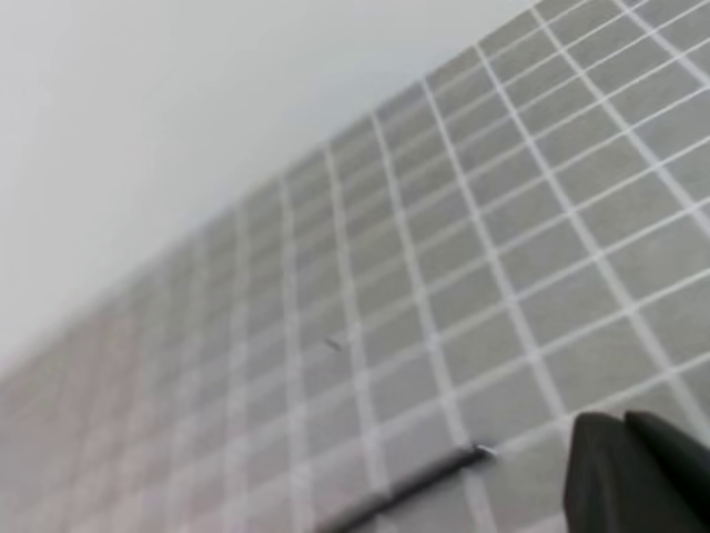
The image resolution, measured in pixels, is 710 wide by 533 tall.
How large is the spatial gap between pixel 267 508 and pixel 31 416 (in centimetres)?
34.8

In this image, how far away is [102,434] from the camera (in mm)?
570

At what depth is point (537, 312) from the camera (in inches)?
15.11

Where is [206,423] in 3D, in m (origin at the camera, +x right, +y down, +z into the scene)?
(-0.102, 0.102, 0.503)

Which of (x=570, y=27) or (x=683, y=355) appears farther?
(x=570, y=27)

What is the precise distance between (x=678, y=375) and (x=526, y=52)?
32.6 centimetres

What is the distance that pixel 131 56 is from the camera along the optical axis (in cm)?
56.9

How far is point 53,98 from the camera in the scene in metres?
0.585

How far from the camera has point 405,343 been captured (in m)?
0.431

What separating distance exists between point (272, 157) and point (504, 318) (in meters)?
0.325

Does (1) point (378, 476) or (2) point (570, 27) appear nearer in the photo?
(1) point (378, 476)

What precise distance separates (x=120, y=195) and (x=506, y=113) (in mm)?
363

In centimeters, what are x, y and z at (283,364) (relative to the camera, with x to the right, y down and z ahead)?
(-4.4, 5.7, 49.3)

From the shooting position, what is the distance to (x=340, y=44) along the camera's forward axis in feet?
1.884

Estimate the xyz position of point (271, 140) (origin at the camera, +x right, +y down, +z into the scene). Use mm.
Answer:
(-67, -135, 626)

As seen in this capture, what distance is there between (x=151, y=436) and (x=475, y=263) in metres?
0.287

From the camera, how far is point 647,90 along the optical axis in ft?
1.460

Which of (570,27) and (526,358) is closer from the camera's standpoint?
(526,358)

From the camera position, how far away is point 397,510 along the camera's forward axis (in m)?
0.360

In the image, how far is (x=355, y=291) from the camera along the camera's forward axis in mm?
493
